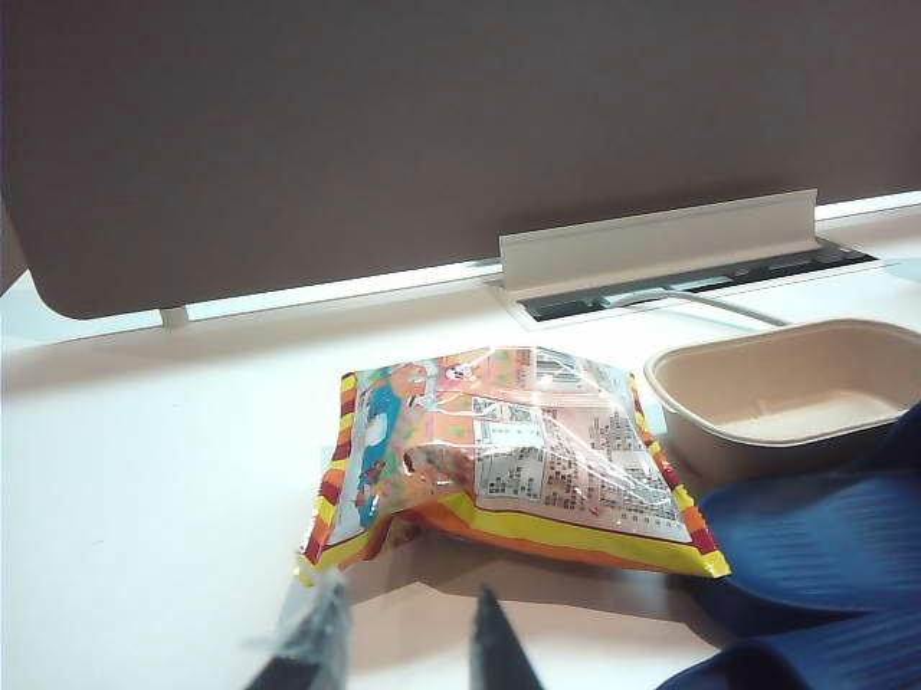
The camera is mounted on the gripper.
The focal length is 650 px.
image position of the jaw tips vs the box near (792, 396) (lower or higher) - lower
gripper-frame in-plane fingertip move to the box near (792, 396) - right 22cm and down 16cm
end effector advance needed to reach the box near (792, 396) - 30cm
